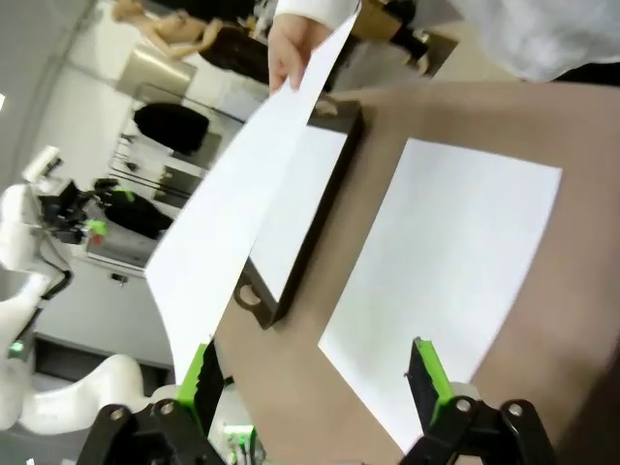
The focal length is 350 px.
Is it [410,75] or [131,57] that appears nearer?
[410,75]

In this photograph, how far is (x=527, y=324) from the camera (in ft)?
0.772

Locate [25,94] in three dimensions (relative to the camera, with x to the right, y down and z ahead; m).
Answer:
(-2.964, -1.528, 2.497)

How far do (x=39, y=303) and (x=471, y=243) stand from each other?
830 millimetres

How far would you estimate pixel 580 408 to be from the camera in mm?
173

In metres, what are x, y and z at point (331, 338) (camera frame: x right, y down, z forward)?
(0.026, 0.124, 0.439)

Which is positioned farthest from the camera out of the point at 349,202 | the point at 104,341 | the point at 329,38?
the point at 104,341

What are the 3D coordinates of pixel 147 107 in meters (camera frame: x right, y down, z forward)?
(-1.782, -1.465, 3.327)

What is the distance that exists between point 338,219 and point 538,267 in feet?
0.997

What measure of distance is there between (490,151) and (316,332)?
31.7cm

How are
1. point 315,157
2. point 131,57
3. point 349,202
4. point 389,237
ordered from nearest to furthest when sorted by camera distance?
point 389,237
point 349,202
point 315,157
point 131,57

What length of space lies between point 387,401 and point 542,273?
199 mm

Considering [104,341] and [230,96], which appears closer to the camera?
[230,96]

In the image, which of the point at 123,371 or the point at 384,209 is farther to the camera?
the point at 123,371

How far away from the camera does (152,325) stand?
14.253ft

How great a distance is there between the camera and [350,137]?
19.22 inches

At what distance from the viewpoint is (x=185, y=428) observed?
82mm

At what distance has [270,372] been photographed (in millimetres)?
544

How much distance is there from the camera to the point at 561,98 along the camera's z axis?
245mm

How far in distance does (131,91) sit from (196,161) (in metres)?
1.167

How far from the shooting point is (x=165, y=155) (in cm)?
375.4

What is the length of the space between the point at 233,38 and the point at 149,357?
4340mm

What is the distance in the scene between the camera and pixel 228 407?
0.764 metres
